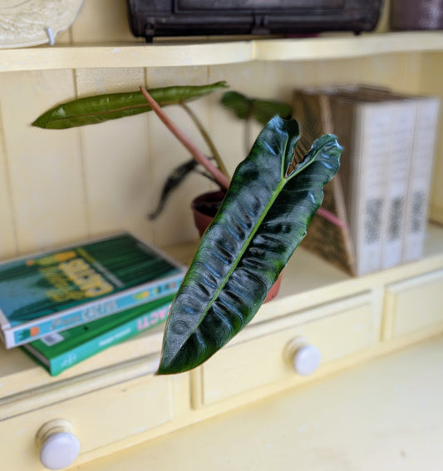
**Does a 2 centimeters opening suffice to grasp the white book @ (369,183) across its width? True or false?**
false

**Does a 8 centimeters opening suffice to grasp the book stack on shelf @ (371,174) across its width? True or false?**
false

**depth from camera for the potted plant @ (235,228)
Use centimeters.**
85.4 centimeters

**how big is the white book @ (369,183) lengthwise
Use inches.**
8.8 inches

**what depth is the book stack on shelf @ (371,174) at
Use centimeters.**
117.7 centimeters

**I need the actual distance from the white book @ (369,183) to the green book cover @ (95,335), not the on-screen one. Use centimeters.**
41.2 centimeters

